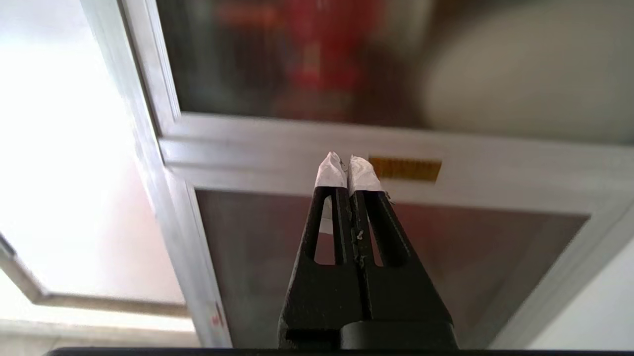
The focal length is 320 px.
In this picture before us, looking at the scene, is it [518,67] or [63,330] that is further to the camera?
[63,330]

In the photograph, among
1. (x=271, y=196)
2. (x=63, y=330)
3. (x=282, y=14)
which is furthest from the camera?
(x=63, y=330)

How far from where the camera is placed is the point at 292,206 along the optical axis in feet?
1.501

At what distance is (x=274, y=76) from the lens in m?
0.350

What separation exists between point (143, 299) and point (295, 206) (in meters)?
0.864

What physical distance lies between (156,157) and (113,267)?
71.6cm

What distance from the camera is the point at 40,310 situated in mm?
1057

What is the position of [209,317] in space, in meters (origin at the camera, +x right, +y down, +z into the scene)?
(-0.226, 0.281, 0.657)

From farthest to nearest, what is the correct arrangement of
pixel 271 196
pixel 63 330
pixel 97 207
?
pixel 63 330, pixel 97 207, pixel 271 196

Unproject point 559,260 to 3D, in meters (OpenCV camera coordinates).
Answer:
(0.375, 0.125, 0.500)

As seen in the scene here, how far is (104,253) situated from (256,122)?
0.794m

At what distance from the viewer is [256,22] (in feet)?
1.036

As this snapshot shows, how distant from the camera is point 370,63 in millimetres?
337

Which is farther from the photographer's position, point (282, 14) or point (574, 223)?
point (574, 223)

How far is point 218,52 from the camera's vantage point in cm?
33.6

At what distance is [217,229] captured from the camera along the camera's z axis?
1.618 feet

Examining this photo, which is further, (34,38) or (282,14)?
(34,38)

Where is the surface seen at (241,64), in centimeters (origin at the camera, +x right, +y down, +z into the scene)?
(-8.3, -12.5, 34.3)

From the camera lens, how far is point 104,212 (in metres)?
0.797

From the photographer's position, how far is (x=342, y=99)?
1.188 ft

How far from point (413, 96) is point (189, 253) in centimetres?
42.5

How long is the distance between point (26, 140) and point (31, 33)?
0.813ft

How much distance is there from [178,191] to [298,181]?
0.565 feet
